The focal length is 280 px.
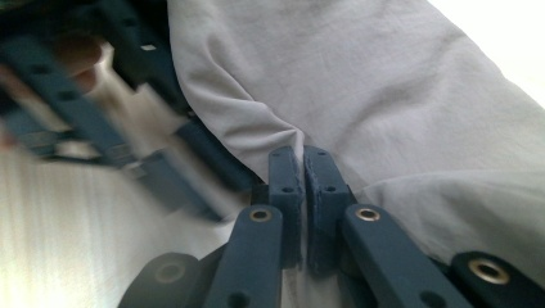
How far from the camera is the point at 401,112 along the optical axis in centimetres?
13.5

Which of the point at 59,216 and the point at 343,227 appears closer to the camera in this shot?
the point at 343,227

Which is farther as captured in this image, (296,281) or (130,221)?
(130,221)

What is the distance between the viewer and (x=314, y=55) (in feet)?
0.552

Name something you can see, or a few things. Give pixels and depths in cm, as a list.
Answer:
- cloth (387, 96): 14.3 cm

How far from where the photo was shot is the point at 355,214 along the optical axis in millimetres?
71

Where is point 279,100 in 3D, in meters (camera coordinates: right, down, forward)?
(0.005, -0.030, 0.156)

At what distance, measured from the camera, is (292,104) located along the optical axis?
0.507 feet

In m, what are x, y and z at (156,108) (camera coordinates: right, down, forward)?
(-0.075, -0.030, 0.180)

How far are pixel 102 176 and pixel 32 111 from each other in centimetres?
8.3

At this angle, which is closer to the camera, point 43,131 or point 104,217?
point 43,131

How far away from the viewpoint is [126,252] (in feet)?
0.434

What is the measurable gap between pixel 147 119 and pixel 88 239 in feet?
0.248

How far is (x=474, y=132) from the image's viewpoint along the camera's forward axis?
0.129 meters

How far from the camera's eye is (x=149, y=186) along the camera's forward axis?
106mm

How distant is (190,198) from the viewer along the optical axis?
0.107m

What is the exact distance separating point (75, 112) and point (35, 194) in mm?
109
